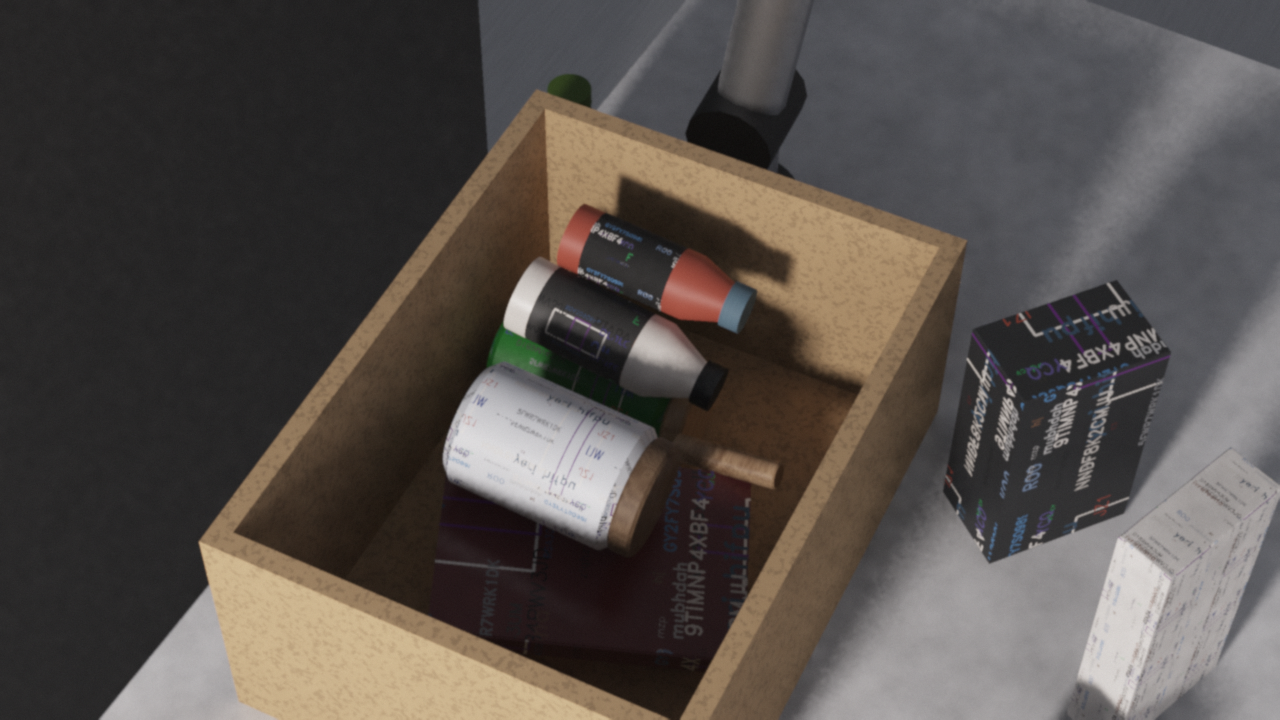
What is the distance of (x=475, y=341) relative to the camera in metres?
1.511

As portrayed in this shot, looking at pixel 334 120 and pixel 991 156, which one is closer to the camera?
pixel 991 156

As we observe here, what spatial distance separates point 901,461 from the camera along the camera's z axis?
1472 millimetres

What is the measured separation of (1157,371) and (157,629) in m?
1.082

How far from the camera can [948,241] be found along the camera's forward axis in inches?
55.38

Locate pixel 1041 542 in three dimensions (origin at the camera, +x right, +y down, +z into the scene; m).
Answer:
(0.258, 0.117, 1.466)

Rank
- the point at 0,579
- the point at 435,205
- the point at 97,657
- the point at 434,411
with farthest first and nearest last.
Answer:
the point at 435,205 > the point at 97,657 > the point at 0,579 > the point at 434,411

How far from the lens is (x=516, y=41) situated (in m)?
2.845

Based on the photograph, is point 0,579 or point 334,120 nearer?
point 0,579

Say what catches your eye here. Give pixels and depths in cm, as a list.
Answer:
- box (1174,592): 124.6 cm
- jar (560,459): 132.8 cm

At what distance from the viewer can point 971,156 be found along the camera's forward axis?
1.691 meters

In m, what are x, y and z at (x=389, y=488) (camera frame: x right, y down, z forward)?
(-0.160, 0.082, 1.461)

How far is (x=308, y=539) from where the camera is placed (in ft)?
4.486

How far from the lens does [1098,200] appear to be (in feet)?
5.458

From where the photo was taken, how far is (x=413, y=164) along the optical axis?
2.205 m

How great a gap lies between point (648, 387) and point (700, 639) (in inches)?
6.52

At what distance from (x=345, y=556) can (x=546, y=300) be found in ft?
0.670

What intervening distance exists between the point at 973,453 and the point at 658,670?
0.782 ft
